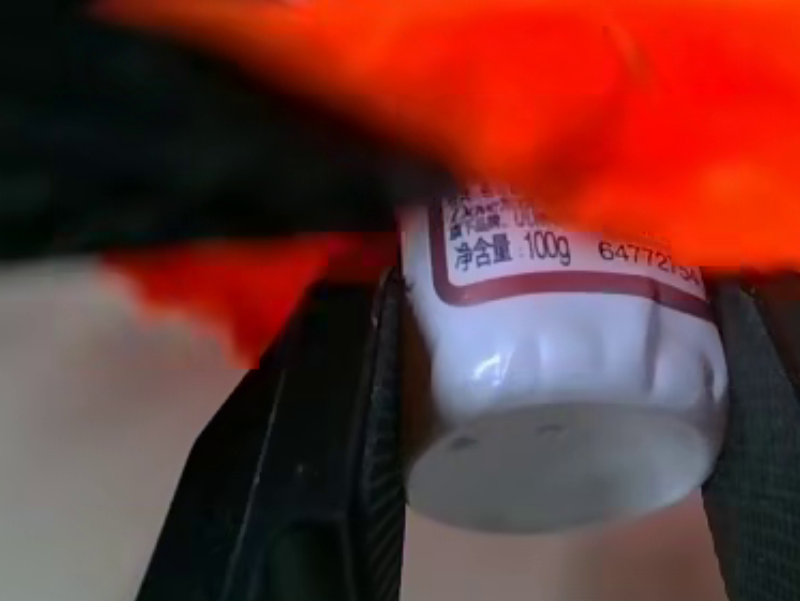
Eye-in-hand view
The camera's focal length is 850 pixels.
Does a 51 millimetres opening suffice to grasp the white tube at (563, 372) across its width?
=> yes
